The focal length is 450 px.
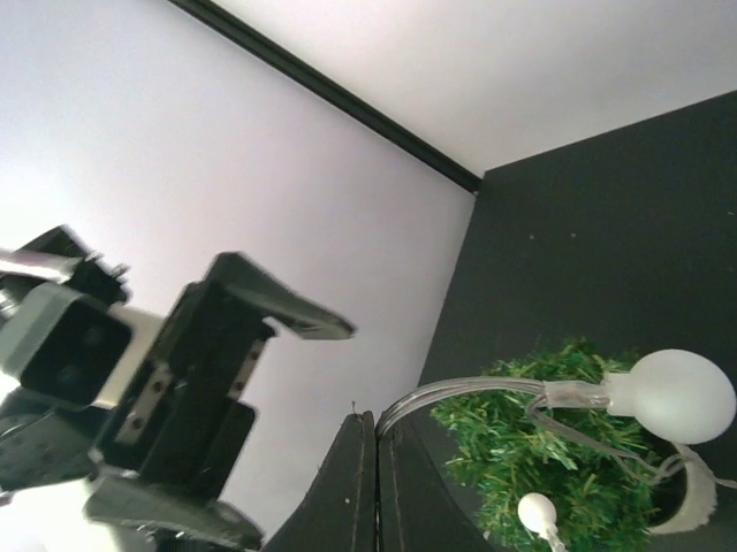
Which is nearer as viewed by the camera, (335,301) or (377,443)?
(377,443)

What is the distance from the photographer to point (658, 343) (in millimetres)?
533

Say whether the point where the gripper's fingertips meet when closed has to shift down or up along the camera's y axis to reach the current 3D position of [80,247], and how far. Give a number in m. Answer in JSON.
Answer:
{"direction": "up", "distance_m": 0.051}

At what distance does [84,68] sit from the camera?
70.6 cm

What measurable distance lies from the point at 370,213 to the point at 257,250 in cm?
24.6

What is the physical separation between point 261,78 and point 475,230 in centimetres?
50.9

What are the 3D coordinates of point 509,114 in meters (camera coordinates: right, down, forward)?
(0.252, -0.282, 0.775)

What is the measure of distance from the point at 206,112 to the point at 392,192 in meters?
0.388

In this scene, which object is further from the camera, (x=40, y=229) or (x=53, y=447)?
(x=40, y=229)

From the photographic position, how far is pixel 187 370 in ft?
0.744

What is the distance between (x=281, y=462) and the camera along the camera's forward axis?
82.5 cm

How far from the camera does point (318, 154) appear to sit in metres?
0.874

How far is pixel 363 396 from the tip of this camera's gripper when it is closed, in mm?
831

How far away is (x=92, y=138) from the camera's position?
70.6 centimetres

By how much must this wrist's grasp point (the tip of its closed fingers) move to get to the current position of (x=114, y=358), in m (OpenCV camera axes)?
(-0.119, 0.005, 0.114)

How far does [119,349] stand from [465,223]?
2.988 feet

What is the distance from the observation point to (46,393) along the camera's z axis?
0.182m

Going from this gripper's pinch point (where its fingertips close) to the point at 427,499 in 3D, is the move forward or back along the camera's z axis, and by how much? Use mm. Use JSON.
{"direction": "back", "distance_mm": 35}

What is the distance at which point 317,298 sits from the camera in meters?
0.862

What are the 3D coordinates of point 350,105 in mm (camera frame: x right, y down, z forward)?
(-26, -339, 884)

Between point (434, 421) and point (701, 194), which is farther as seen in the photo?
point (434, 421)

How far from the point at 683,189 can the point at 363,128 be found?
572 mm

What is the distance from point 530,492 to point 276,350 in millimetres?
565

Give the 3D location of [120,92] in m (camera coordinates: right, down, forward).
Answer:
(-0.396, -0.301, 0.726)

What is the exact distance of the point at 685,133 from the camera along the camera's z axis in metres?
0.607

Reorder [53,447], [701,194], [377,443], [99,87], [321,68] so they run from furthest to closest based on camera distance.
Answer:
1. [321,68]
2. [99,87]
3. [701,194]
4. [53,447]
5. [377,443]

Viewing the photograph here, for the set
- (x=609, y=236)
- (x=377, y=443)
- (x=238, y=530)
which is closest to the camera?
(x=377, y=443)
